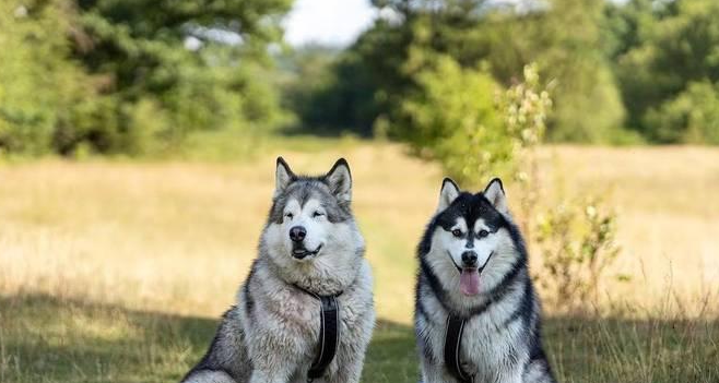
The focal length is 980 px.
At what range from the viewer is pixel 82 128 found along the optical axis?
144ft

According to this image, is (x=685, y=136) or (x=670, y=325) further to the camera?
(x=685, y=136)

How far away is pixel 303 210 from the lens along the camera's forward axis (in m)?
6.32

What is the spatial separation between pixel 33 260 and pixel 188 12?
32622 millimetres

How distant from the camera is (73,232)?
19.2 meters

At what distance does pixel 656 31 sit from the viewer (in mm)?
51755

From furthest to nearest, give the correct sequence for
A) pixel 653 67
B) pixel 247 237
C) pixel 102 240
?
pixel 653 67 > pixel 247 237 > pixel 102 240

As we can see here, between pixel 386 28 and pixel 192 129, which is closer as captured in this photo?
pixel 192 129

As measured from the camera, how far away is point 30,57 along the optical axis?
1566 inches

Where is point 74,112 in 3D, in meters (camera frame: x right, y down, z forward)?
(-12.60, -3.48, 43.09)

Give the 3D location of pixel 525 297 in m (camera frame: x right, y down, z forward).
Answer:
(1.09, 0.70, 6.47)

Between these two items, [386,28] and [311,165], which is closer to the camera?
[311,165]

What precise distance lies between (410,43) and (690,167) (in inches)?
811

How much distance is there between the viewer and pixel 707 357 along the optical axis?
24.6ft

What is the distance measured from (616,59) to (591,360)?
72571 mm

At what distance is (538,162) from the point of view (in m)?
15.1

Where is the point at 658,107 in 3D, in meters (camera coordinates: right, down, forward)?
(16.96, -4.77, 55.72)

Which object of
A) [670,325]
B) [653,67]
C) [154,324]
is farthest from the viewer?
[653,67]

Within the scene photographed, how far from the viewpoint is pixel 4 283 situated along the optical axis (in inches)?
478

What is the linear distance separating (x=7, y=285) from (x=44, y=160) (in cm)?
2645

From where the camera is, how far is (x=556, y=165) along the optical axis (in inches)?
552

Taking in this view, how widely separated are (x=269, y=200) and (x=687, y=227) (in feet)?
42.0

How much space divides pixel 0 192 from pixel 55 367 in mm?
15795
